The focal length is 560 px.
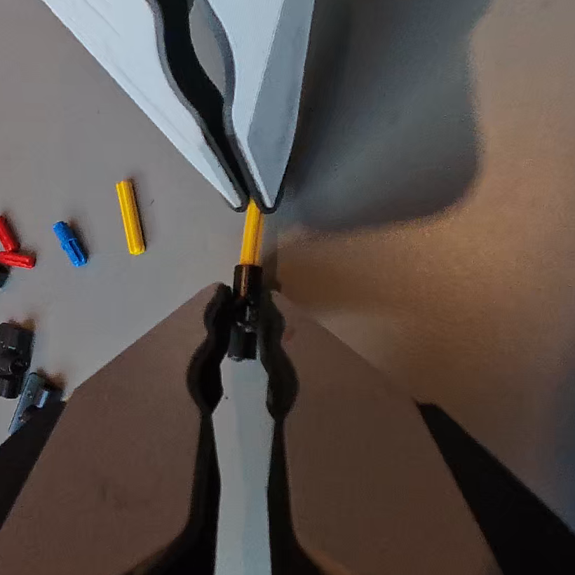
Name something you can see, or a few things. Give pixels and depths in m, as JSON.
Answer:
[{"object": "yellow axle", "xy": [252, 234], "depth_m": 0.147}]

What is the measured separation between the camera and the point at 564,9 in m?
0.137

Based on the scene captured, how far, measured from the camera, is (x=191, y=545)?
0.222 ft

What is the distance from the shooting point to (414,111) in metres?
0.147

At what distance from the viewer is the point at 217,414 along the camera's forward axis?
15.7cm

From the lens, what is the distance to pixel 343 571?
0.065m

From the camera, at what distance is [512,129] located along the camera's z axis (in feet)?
0.452

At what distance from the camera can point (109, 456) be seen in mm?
80

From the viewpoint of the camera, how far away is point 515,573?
2.64 inches
